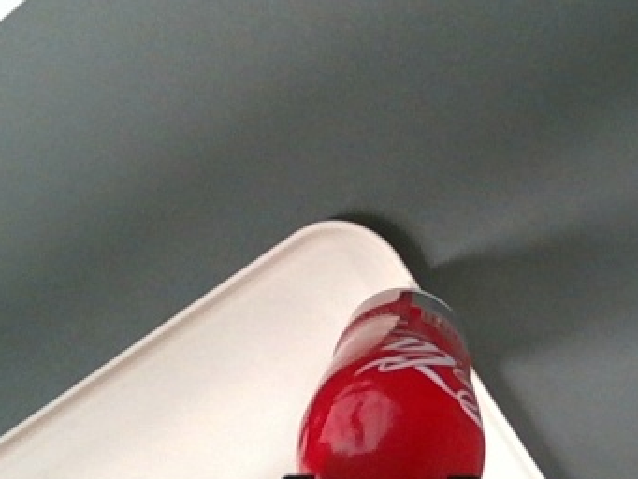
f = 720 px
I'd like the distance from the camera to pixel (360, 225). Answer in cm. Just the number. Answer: 31.0
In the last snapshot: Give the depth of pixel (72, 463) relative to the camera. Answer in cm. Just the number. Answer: 36.0
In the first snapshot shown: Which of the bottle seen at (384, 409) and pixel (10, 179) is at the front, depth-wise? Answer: bottle seen at (384, 409)
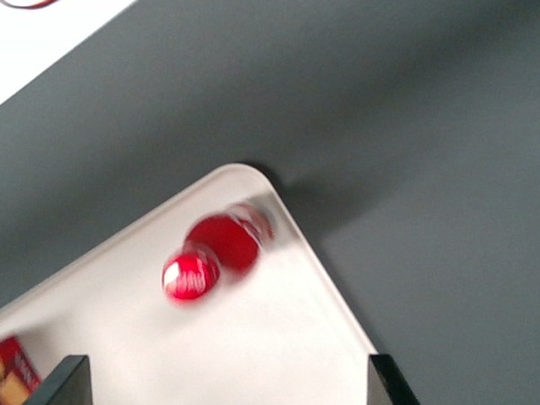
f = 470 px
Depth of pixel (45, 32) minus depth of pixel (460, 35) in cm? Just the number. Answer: 12.6
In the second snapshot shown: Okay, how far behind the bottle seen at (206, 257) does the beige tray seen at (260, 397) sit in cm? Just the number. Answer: 13.6
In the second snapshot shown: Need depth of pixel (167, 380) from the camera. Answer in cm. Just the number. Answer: 42.6
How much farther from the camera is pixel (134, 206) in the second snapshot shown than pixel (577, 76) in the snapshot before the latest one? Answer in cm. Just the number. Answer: 13.6
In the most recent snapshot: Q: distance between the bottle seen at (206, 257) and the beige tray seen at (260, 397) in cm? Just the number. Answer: 19.8
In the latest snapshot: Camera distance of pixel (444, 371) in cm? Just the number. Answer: 40.2
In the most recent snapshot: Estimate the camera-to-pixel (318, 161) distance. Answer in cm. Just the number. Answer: 40.0
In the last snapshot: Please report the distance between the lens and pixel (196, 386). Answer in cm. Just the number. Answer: 42.3
